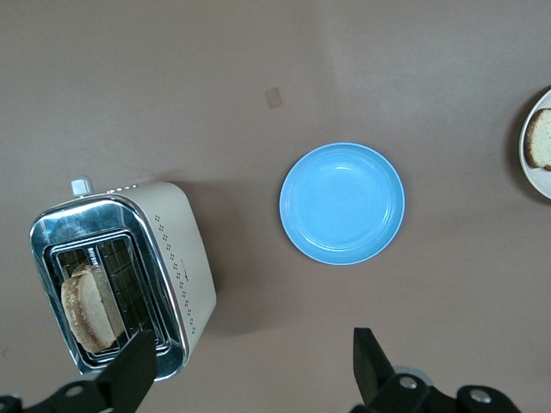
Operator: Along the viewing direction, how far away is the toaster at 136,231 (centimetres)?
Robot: 38.9 centimetres
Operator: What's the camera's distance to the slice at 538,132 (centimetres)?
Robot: 51.0 centimetres
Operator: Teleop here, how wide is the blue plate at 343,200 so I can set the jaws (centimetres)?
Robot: 20.0 centimetres
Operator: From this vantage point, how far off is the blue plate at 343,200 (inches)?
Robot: 21.6 inches
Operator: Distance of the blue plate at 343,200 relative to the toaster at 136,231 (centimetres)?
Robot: 31.9 centimetres
